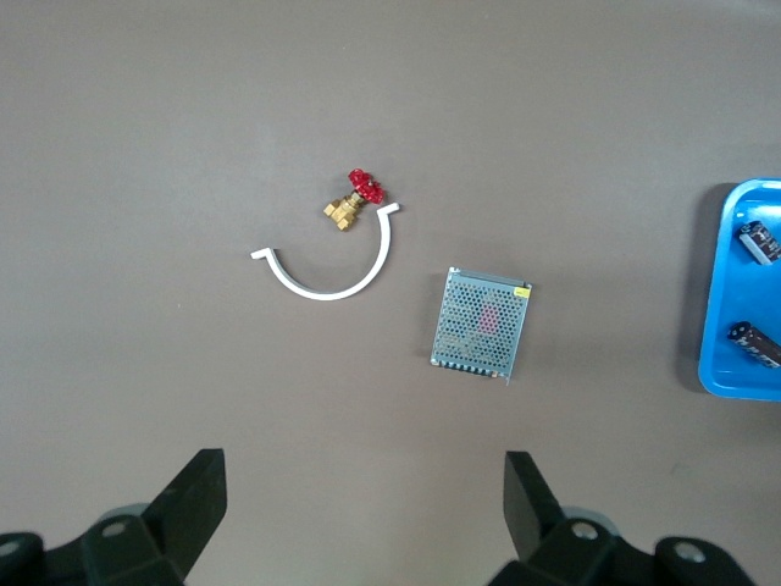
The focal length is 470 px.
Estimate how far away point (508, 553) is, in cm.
66.2
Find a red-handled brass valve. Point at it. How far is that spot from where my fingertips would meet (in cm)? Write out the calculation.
Where the fingertips would meet: at (364, 477), depth ≈ 16.4 cm
Red-handled brass valve: at (343, 210), depth ≈ 58.7 cm
Ahead = object depth - fingertip depth = 58.7 - 16.4 = 42.3 cm
Right of the fingertips ≈ -5.3 cm
Down from the fingertips ≈ -17.1 cm
Distance = √(ahead² + right² + down²) = √(42.3² + (-5.3)² + (-17.1)²) = 45.9 cm
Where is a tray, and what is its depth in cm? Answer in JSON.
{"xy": [745, 286], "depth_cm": 58.2}
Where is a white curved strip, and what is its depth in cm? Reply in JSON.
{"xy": [383, 213], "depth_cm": 58.3}
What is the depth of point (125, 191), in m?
0.628
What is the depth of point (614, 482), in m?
0.634
